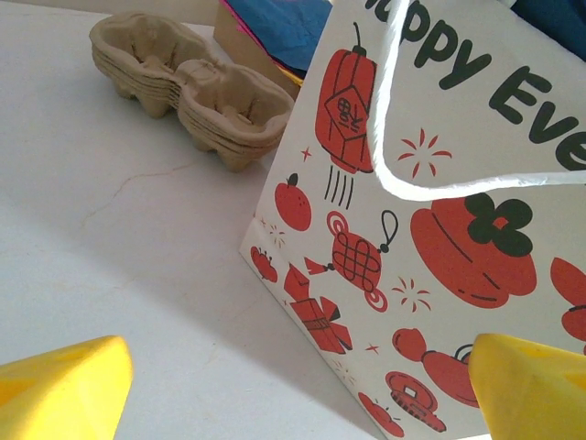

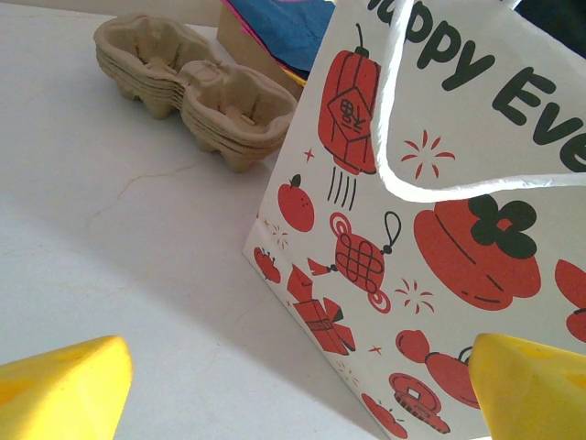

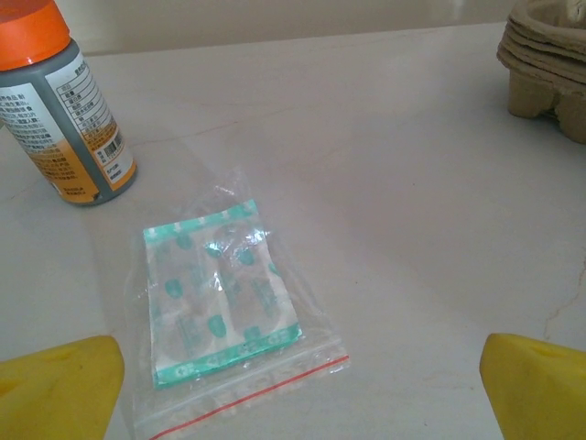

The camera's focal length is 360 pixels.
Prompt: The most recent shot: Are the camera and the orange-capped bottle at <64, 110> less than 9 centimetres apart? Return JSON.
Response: {"value": false}

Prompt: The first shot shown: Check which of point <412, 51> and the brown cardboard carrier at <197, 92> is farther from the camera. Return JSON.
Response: {"value": "brown cardboard carrier at <197, 92>"}

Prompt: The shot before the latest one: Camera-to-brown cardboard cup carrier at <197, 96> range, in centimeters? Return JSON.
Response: {"value_cm": 34.8}

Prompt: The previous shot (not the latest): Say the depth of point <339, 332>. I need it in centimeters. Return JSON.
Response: {"value_cm": 25.5}

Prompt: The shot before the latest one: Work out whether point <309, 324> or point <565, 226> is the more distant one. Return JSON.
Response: {"value": "point <309, 324>"}

